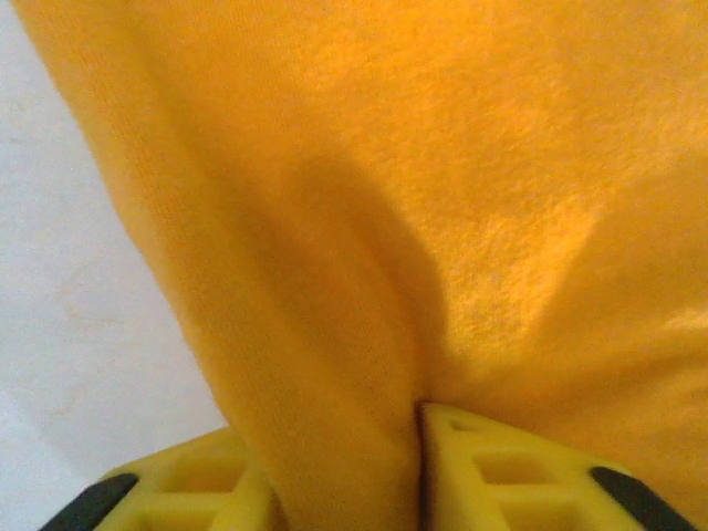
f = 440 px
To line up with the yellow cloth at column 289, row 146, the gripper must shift left.
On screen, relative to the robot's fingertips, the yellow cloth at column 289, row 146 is higher.
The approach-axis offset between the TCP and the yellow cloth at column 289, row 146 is 0.9 centimeters.
